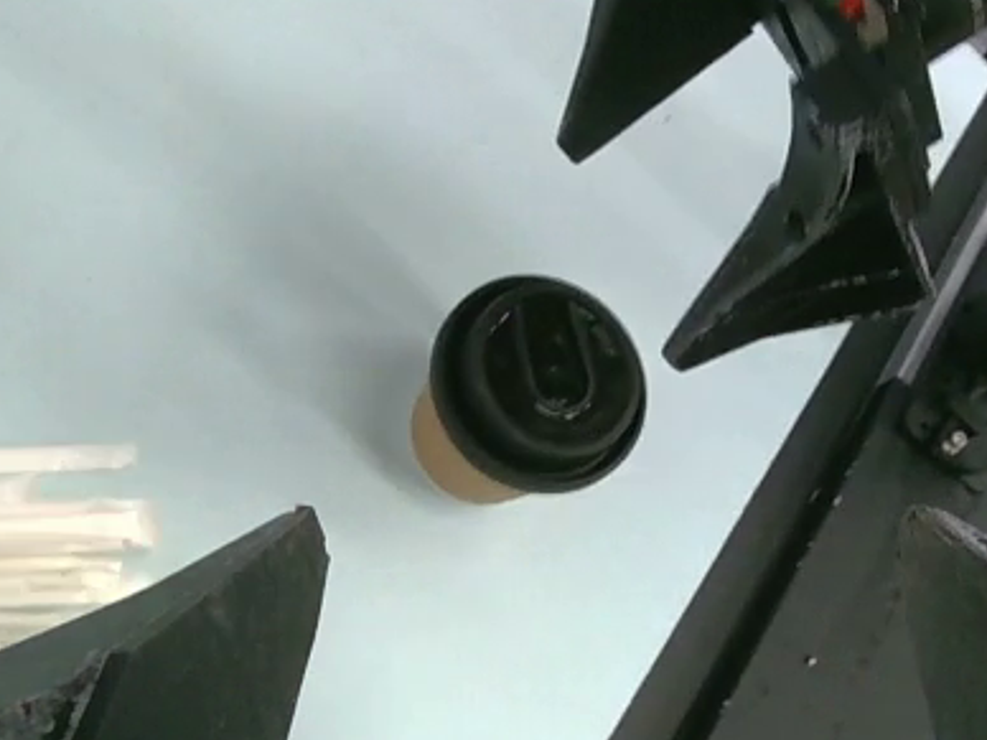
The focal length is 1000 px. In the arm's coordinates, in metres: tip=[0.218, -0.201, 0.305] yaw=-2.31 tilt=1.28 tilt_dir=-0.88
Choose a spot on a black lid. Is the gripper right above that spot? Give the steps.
Black lid: pixel (535, 364)
Going straight down, the gripper lands at: (304, 700)
Offset right in the picture ~ 0.059 m
Offset up in the picture ~ 0.118 m
Picture right, in the arm's axes = (cos(yaw), sin(yaw)) = (cos(-2.31), sin(-2.31)) = (-0.674, -0.739)
Picture up, in the arm's axes = (-sin(yaw), cos(yaw)) = (0.739, -0.674)
Move = offset right * picture right + offset up * picture up = 0.059 * (-0.674, -0.739) + 0.118 * (0.739, -0.674) = (0.047, -0.123) m
Goal = tip + move = (0.218, -0.201) + (0.047, -0.123) = (0.265, -0.324) m
Distance to move = sqrt(0.047**2 + (-0.123)**2) = 0.132 m
Lined up (within 0.02 m)? 0.132 >= 0.02, so no
